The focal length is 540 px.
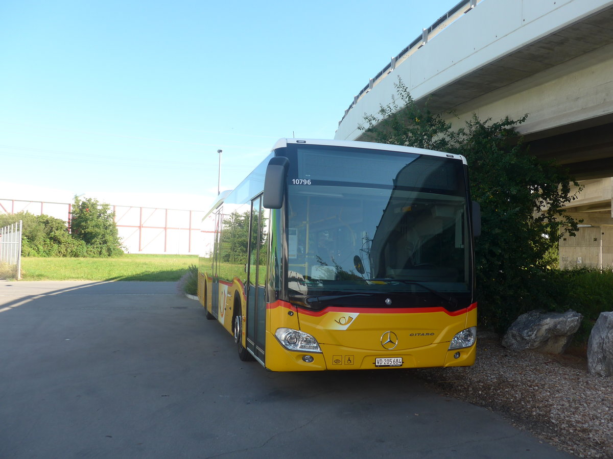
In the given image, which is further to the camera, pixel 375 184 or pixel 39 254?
pixel 39 254

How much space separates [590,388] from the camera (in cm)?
676

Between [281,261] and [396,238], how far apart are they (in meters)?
1.37

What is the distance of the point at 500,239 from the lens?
918 centimetres

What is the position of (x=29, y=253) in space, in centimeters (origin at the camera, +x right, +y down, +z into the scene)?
(-2496, 219, 4856)

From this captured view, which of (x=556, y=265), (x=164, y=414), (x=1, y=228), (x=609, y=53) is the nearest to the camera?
(x=164, y=414)

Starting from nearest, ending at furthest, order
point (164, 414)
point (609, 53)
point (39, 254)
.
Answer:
point (164, 414)
point (609, 53)
point (39, 254)

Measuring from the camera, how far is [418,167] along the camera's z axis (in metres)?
6.70

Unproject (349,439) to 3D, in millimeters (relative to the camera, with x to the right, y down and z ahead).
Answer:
(387, 1913, 4895)

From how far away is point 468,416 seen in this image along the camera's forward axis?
18.5 ft

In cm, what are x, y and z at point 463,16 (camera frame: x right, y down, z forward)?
(317, -431, 1091)

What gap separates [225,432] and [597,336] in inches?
217

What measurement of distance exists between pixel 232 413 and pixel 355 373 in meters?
2.48

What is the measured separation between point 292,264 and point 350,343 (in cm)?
108

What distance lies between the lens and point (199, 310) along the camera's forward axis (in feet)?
50.5

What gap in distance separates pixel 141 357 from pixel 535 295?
267 inches

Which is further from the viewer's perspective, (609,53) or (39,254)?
(39,254)

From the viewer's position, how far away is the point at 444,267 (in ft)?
21.2

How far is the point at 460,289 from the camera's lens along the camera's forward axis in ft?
21.1

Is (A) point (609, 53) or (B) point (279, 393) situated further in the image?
(A) point (609, 53)

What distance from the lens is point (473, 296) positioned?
21.3ft

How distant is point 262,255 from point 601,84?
6.74 m

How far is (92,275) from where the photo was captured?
29.0m
